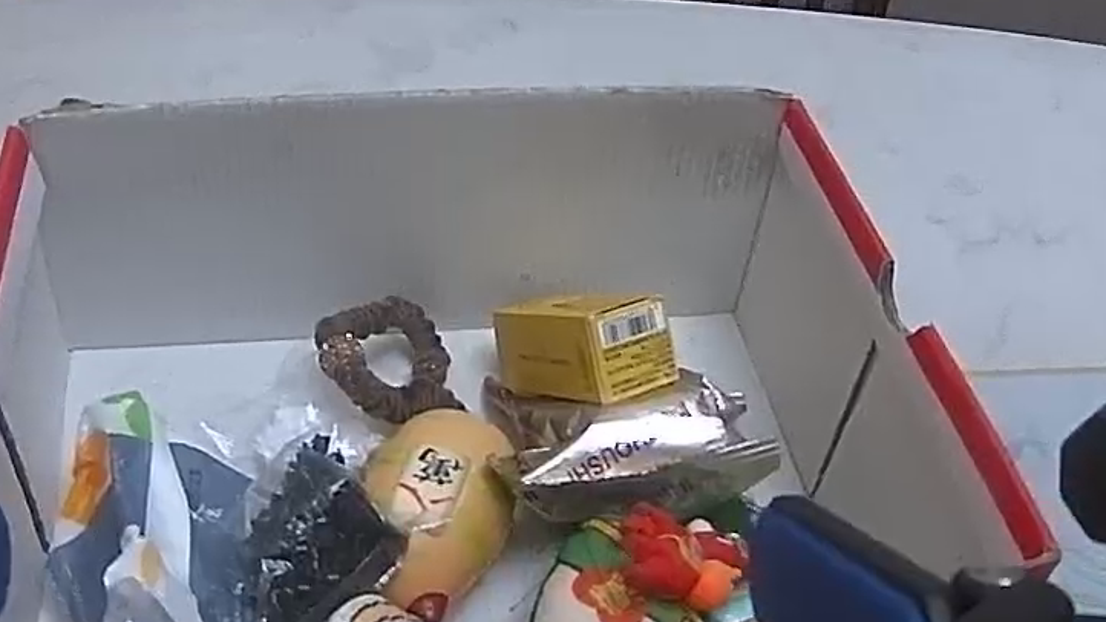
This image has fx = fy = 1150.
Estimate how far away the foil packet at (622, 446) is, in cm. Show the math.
Actual size ≈ 8.2 cm
Opposite edges: (515, 451), (774, 441)
Apparent size = sqrt((774 - 515)^2 + (451 - 441)^2) = 259 px
Distance = focal length * actual size / apparent size = 1150 * 8.2 / 259 = 36.4 cm
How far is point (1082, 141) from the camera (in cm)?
57.1
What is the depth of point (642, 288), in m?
0.443
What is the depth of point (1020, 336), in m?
0.452
